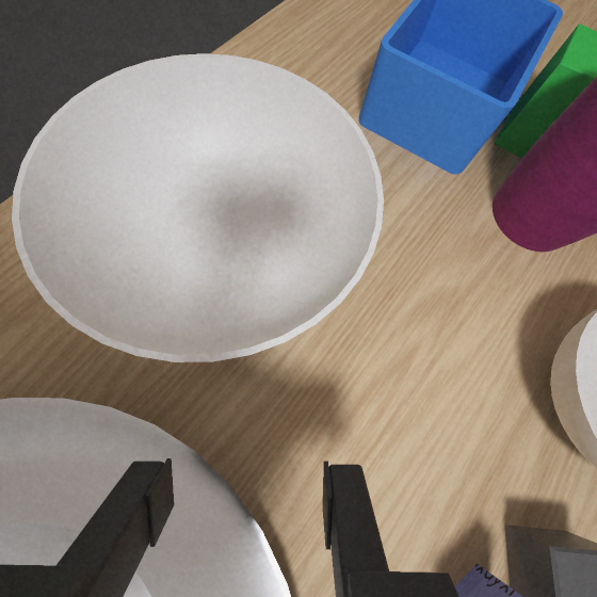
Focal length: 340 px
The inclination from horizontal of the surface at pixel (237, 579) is 16°.
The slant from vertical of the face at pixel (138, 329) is 31°.
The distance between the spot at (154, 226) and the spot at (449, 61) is 26.7 cm.
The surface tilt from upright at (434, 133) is 0°.
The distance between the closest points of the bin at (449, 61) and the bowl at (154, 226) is 5.0 cm.
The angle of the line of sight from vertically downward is 19°.
